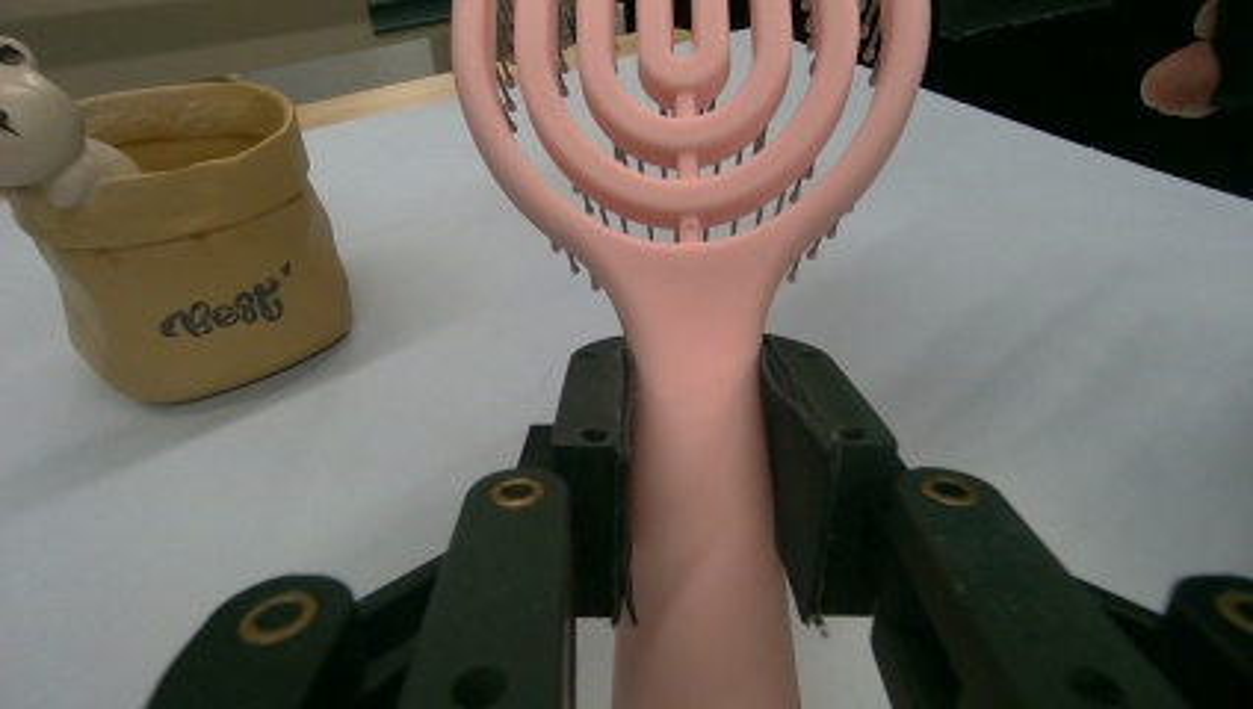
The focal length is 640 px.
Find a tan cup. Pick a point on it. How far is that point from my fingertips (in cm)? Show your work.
Where the fingertips would meet: pixel (681, 396), depth ≈ 11.4 cm
Tan cup: pixel (193, 258), depth ≈ 18.0 cm
Ahead = object depth - fingertip depth = 18.0 - 11.4 = 6.6 cm
Right of the fingertips ≈ -13.2 cm
Down from the fingertips ≈ -3.5 cm
Total distance = √(ahead² + right² + down²) = √(6.6² + (-13.2)² + (-3.5)²) = 15.2 cm
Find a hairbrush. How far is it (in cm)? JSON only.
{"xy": [692, 214], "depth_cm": 8.4}
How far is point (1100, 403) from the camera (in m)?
0.220
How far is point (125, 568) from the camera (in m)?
0.167
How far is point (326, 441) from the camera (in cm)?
20.1
